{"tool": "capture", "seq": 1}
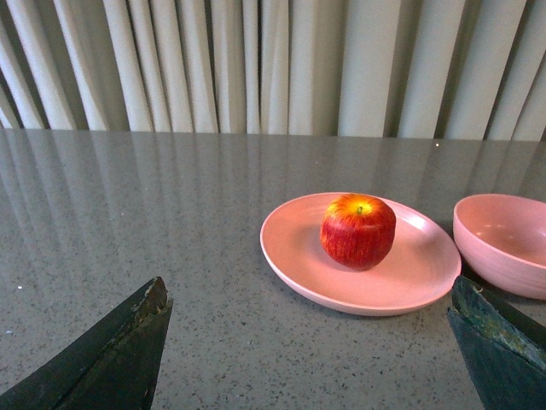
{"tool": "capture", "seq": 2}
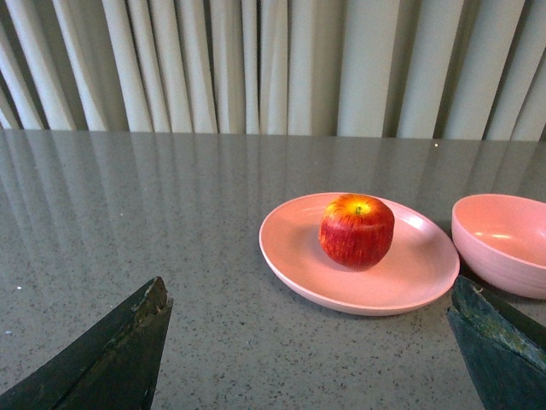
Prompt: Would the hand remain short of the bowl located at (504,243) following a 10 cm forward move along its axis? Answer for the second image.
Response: yes

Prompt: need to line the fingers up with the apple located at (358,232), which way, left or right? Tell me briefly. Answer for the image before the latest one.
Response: The apple located at (358,232) is positioned to the gripper's right.

